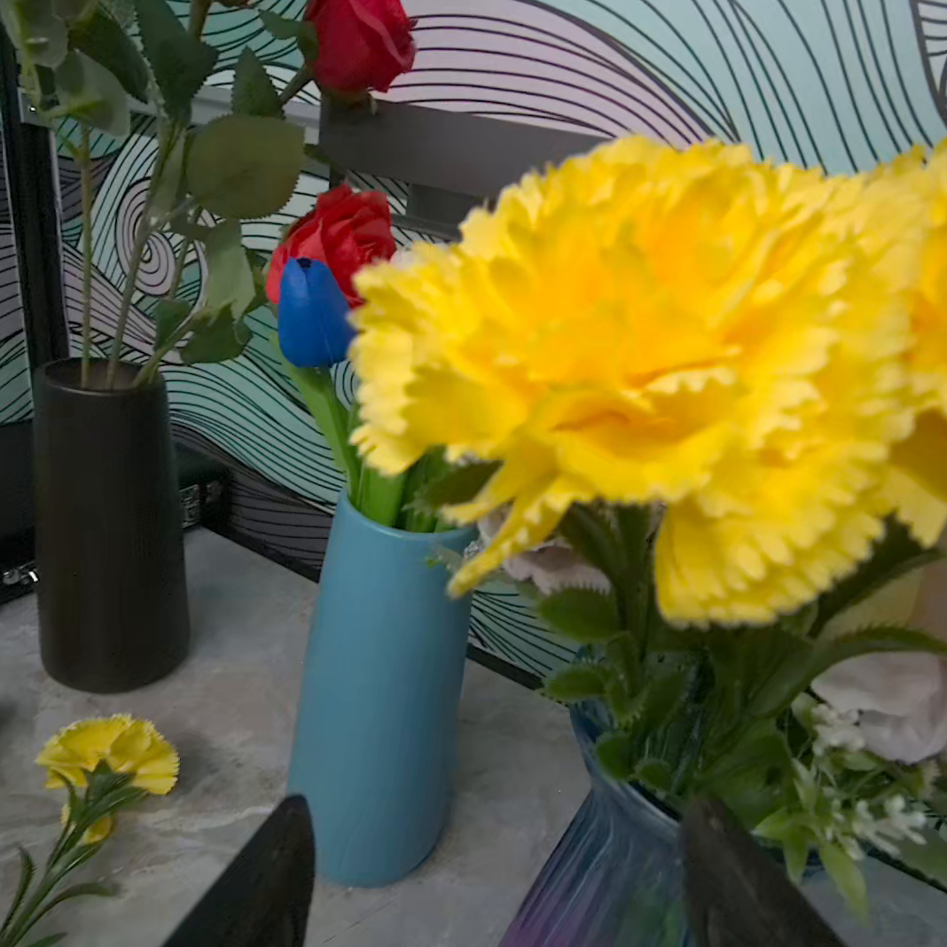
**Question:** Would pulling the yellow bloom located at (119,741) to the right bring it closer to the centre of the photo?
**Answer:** Yes

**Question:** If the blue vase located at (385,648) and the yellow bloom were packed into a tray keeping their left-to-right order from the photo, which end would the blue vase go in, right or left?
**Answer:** Right

